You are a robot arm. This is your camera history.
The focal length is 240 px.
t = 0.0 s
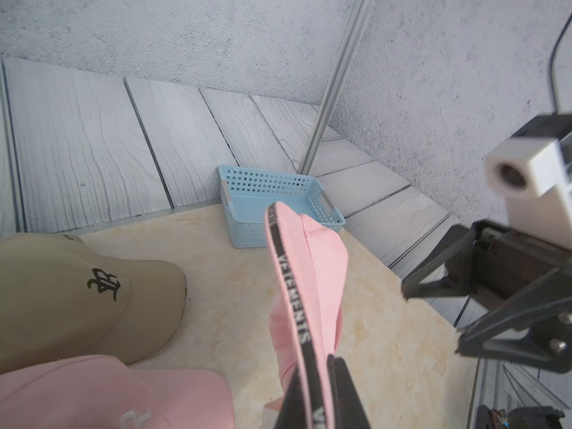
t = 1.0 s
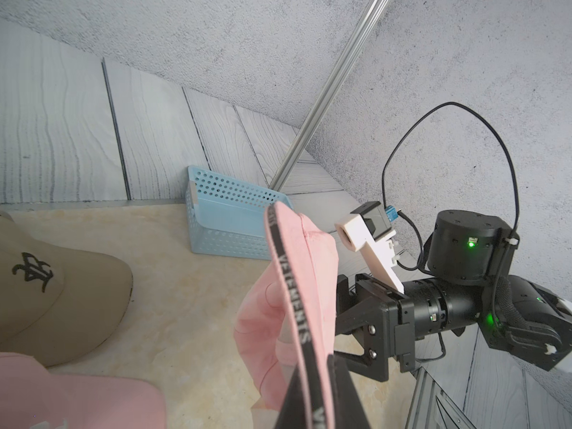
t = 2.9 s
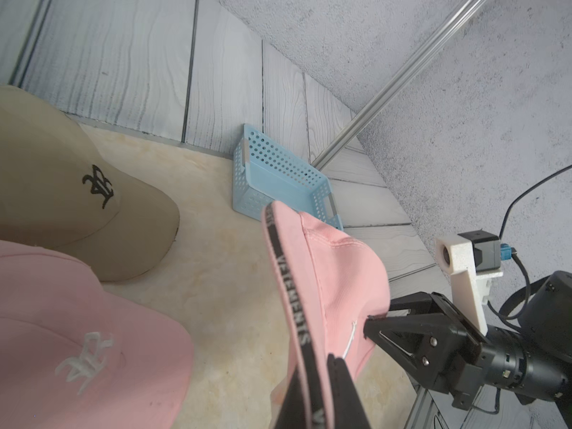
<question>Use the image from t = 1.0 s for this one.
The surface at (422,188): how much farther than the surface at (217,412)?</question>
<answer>26.8 cm.</answer>
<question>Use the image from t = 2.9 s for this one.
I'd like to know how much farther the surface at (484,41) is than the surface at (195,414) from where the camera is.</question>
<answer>27.0 cm.</answer>
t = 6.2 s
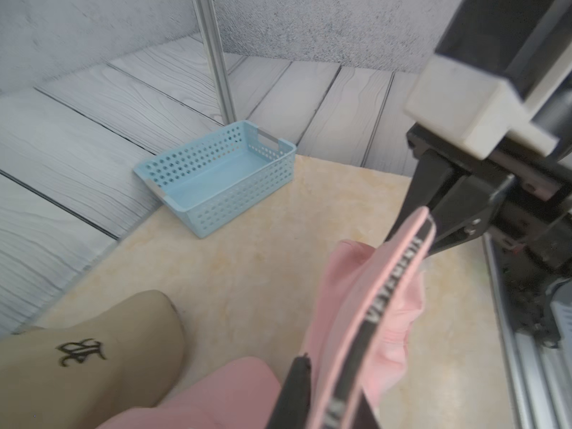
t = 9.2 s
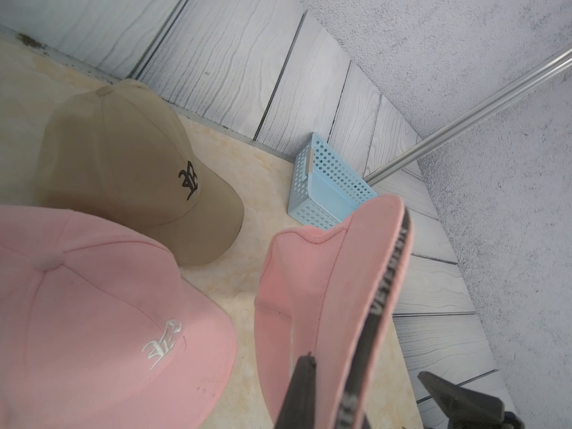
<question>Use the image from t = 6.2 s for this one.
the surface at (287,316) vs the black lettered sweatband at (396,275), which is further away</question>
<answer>The surface at (287,316).</answer>
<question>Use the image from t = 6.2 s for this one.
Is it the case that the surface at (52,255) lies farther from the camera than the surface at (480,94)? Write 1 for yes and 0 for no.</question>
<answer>1</answer>
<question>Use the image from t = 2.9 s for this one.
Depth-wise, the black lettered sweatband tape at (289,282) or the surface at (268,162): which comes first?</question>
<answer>The black lettered sweatband tape at (289,282).</answer>
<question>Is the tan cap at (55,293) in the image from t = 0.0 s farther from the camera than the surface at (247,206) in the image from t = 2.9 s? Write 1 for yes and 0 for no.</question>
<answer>0</answer>
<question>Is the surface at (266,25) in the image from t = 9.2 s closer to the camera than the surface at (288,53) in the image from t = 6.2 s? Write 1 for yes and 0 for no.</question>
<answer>1</answer>
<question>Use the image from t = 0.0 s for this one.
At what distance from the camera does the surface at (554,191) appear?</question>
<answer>13.0 cm.</answer>
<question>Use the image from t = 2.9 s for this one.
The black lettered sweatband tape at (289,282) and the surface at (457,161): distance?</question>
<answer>71.0 cm.</answer>
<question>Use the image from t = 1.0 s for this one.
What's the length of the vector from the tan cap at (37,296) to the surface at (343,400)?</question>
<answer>40.1 cm.</answer>
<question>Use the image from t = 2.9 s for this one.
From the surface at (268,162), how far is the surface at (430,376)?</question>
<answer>54.1 cm.</answer>
